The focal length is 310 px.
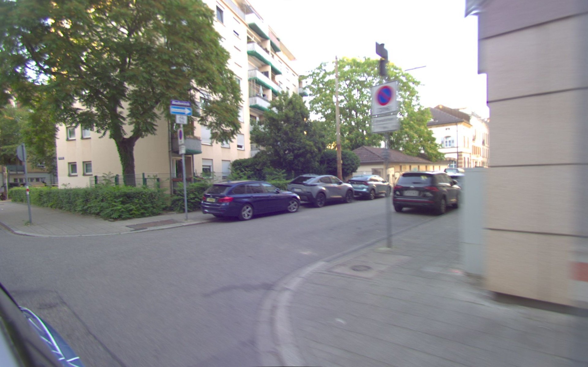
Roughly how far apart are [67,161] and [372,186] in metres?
23.5

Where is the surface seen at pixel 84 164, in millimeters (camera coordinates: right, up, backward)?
(-16063, 1396, -23923)

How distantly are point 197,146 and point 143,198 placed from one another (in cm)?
1106

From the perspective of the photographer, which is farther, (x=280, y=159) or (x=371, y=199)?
(x=280, y=159)

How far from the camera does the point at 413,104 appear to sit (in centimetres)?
560

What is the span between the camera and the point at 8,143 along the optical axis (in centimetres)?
3894

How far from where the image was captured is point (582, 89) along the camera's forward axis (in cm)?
278

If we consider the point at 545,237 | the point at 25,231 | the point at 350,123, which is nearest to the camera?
the point at 545,237

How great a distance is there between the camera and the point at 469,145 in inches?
2250

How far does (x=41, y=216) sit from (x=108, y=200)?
5.15 meters

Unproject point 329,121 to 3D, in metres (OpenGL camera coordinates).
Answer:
(5.49, 8.11, -41.61)

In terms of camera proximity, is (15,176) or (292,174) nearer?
(292,174)

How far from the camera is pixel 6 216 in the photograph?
49.1ft

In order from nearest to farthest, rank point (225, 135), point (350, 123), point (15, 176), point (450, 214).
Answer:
point (450, 214), point (225, 135), point (350, 123), point (15, 176)

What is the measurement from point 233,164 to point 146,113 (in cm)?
1464

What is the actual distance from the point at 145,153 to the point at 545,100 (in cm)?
2278

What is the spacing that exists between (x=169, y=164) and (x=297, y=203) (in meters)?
11.9

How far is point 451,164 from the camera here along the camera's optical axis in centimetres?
5382

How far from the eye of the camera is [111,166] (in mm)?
22876

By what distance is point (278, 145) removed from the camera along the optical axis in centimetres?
2169

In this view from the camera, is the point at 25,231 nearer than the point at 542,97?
No

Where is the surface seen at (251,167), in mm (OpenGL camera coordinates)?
(-3514, 1381, -28142)

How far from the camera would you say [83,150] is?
2377 cm
